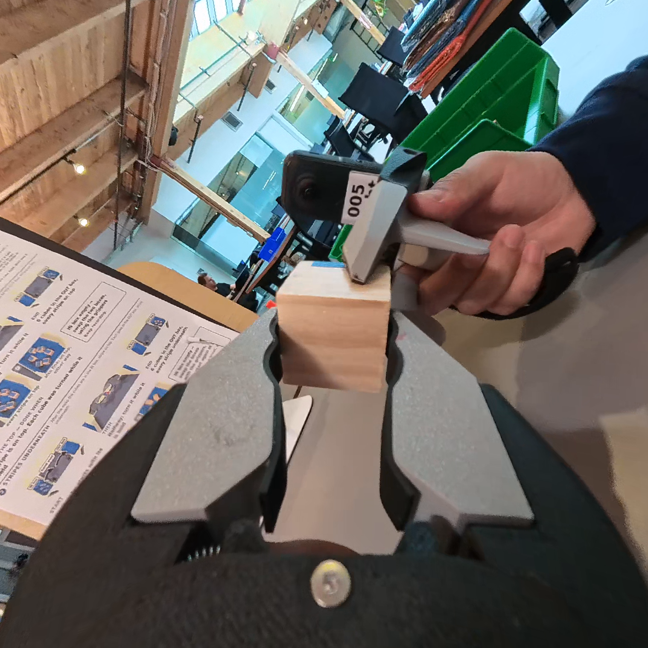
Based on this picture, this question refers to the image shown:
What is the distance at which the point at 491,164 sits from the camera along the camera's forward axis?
0.195 meters

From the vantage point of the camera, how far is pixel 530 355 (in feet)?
0.818

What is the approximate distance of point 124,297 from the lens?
477mm

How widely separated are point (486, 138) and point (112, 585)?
0.397m

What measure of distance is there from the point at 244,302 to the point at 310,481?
4.614 meters

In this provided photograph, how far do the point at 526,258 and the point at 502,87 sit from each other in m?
0.396

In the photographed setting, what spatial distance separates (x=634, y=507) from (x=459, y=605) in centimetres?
17.2

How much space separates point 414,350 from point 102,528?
86mm

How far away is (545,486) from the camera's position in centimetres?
6.4

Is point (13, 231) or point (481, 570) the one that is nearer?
point (481, 570)

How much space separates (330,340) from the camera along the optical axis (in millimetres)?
121

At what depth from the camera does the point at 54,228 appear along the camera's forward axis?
4.861 metres

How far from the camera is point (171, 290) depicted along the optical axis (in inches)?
19.68

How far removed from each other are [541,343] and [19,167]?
5148 millimetres

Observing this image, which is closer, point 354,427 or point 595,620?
point 595,620

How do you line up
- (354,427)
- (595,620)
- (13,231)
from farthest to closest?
(13,231)
(354,427)
(595,620)

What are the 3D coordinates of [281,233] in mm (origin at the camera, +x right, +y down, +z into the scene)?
(-384, -833, 3324)

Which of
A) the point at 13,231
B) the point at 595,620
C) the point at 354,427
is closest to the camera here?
the point at 595,620

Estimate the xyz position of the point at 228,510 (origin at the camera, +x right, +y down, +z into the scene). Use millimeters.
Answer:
(-18, 35, 63)

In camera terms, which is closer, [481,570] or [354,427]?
[481,570]

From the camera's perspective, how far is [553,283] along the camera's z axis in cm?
19.9

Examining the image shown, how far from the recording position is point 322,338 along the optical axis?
0.396ft

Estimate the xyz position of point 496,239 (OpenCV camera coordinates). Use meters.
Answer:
(0.098, -0.047, 0.194)
